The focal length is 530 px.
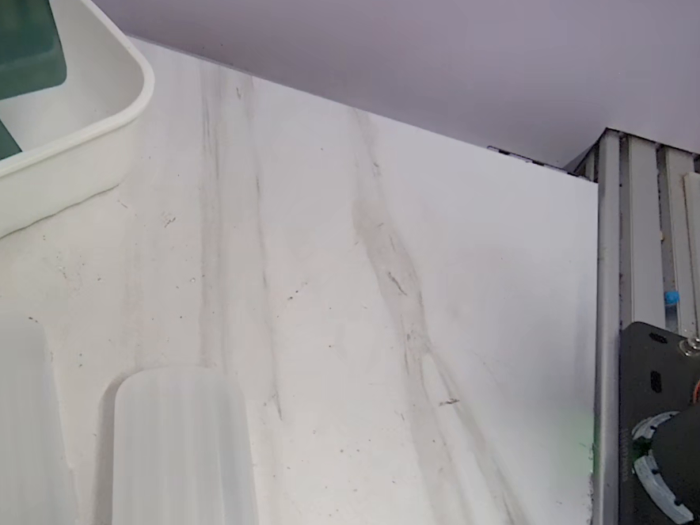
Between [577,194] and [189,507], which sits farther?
[577,194]

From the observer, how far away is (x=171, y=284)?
1.145ft

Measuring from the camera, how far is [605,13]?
53.2 cm

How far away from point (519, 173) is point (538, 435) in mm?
233

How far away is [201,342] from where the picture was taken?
1.077 feet

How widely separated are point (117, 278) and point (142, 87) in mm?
125

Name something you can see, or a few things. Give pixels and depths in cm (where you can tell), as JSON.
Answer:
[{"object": "dark green pencil case", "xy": [3, 32]}, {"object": "table", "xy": [382, 278], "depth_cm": 40.6}]

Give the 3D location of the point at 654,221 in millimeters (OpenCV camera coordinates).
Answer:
(228, -25, 526)

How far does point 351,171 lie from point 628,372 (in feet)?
0.76

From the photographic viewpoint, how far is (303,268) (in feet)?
1.29

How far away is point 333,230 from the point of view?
16.72 inches

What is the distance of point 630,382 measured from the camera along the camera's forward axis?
0.40 meters

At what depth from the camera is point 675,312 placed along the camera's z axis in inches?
18.19

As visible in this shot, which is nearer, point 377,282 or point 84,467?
point 84,467

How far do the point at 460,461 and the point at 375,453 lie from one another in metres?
0.05

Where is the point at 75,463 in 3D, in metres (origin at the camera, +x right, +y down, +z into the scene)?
(-0.146, 0.101, 0.253)

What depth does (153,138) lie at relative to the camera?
1.439ft

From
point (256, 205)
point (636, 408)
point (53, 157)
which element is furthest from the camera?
point (256, 205)
